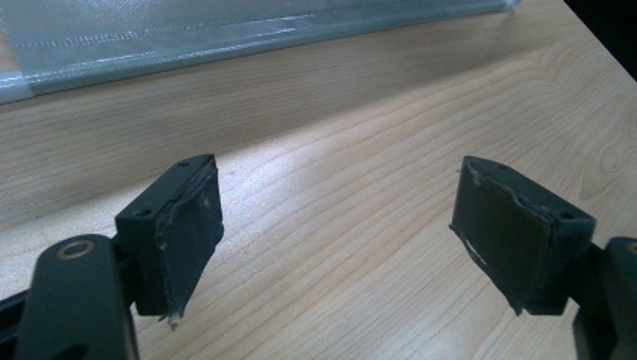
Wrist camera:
From the camera, how far is the point at (23, 177)? Give it in centimeters. Answer: roughly 12.8 centimetres
Check whether the distance from the camera to the point at (603, 57) exceeds 80 centimetres. Answer: no
Work out how far the point at (250, 296) is from the camera's viewpoint. Give it in centimeters. Answer: roughly 14.1 centimetres
How far does the point at (250, 296) sit from the point at (188, 314)? Give it in centimeters. Answer: roughly 2.5 centimetres
what is the distance from camera to the point at (233, 224) minus the distance to the point at (188, 314)
Give it in centimeters. Answer: roughly 2.2 centimetres
How long would a straight line from the point at (603, 57) to the point at (233, 224) be? Give it in centimeters. Answer: roughly 52.2 centimetres
